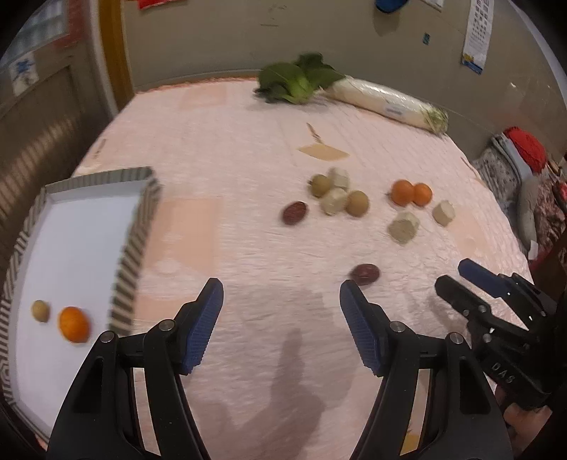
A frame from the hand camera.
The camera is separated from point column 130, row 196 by 21.8 cm.
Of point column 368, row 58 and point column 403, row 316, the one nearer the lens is point column 403, row 316.
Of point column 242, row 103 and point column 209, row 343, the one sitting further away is point column 242, row 103.
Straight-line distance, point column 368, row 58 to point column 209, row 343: 86.1 cm.
